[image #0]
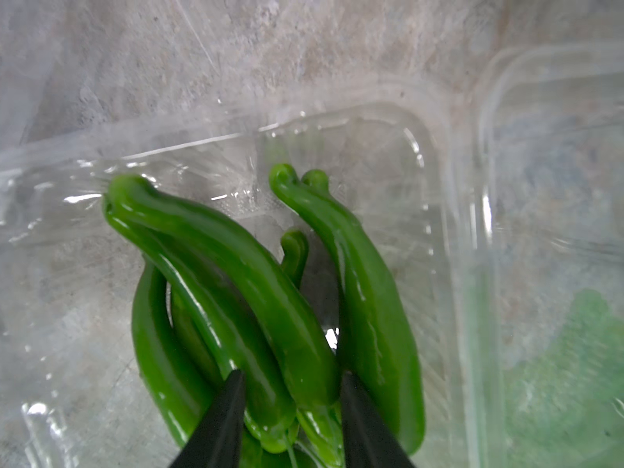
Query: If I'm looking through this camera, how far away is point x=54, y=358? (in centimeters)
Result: 13.3
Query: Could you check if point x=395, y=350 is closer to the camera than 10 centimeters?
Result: Yes.
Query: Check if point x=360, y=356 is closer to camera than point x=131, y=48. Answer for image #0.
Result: Yes.
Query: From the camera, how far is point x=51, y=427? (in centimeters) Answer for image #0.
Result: 13.9
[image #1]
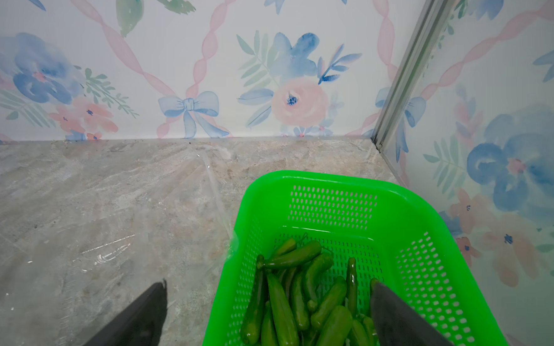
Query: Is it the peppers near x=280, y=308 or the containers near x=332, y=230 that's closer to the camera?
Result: peppers
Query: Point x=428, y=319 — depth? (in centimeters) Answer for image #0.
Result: 13.1
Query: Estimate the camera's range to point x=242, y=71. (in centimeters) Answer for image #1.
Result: 47.8
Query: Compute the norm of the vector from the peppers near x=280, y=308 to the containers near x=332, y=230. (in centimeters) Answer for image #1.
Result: 17.2
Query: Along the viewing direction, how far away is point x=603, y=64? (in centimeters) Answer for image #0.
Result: 11.5
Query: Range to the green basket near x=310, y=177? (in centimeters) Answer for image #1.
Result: 33.3
